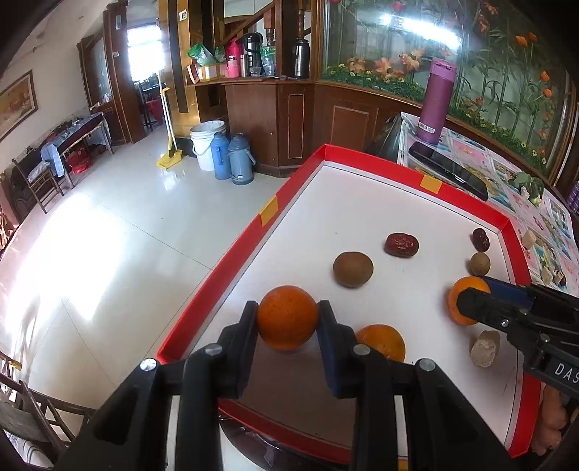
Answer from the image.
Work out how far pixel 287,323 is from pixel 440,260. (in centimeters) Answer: Close to 15.2 cm.
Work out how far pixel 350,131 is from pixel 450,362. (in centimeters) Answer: Close to 145.2 cm.
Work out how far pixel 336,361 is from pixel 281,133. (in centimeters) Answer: Close to 152.4 cm.
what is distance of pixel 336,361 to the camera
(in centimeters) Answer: That's 7.3 cm.
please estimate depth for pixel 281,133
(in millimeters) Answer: 1356 mm.
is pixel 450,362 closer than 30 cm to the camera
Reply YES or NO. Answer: YES
